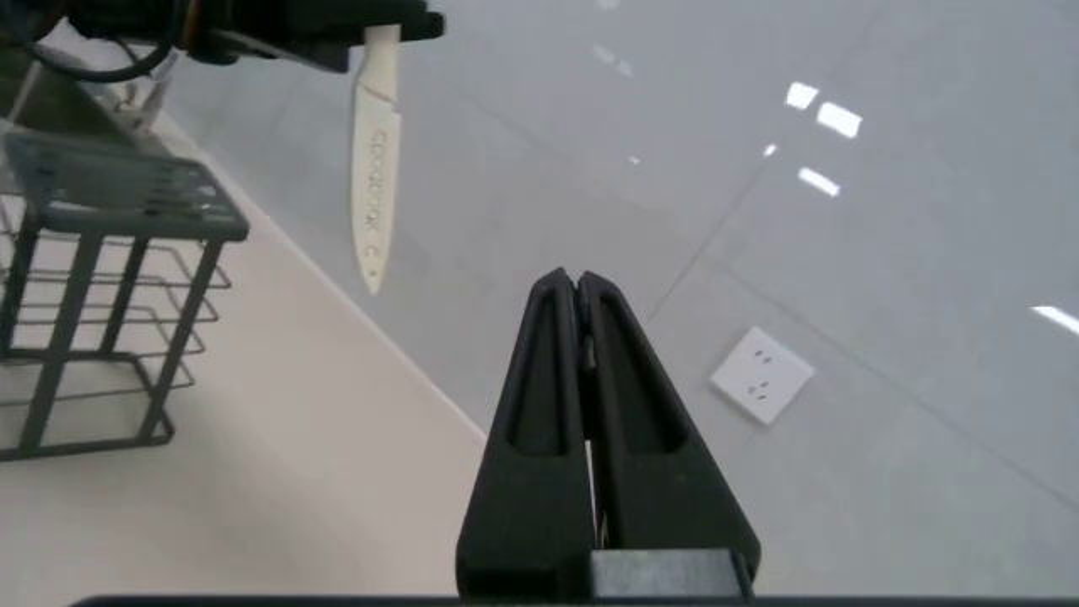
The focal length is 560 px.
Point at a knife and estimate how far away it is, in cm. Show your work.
Location: (375, 152)
Edge pixels: (352, 158), (399, 159)
Apparent size = √((399 − 352)² + (159 − 158)²) = 47 px
True size ≈ 2.5 cm
Depth = focal length × true size / apparent size = 560 × 2.5 / 47 = 29.8 cm
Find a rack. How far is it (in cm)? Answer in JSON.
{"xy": [125, 177], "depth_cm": 36.6}
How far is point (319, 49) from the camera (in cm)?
31.2
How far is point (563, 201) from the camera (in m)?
0.748
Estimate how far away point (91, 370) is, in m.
0.461
